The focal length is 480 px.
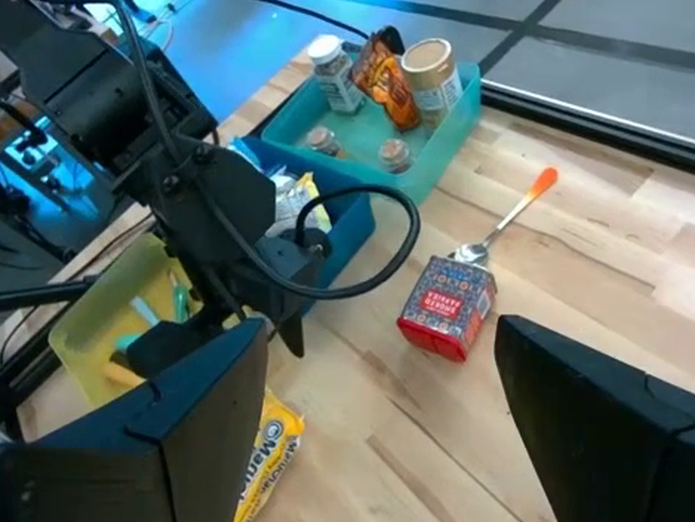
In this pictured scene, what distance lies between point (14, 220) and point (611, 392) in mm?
1816

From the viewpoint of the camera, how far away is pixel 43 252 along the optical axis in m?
1.607

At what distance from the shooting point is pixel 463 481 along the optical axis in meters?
0.400

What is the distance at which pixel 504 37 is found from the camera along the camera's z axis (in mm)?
2003

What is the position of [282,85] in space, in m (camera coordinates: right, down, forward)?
(-0.114, -0.307, 0.843)

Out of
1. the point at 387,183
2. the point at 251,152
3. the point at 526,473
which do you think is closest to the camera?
the point at 526,473

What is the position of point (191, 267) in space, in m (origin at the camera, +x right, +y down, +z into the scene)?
(-0.115, 0.005, 0.356)

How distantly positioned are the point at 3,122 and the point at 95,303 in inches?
41.63

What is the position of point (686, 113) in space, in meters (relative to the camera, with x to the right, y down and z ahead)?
(1.050, -0.456, 1.479)

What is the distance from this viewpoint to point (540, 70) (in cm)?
181.7

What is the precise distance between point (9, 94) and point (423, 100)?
1360 mm

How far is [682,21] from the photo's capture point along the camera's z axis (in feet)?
5.528

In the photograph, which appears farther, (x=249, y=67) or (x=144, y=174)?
(x=249, y=67)

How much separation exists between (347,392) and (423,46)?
1.322 ft

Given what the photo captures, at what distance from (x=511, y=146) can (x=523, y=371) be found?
0.524 metres

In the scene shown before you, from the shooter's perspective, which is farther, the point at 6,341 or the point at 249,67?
the point at 249,67

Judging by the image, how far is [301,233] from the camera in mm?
404

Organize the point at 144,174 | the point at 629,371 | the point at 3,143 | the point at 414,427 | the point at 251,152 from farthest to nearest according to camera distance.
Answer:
the point at 3,143
the point at 251,152
the point at 414,427
the point at 144,174
the point at 629,371

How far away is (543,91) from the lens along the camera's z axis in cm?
175.2

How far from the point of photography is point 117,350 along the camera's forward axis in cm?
63.3

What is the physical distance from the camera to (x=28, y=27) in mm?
315

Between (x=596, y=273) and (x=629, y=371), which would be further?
(x=596, y=273)

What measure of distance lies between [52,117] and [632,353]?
0.465 metres
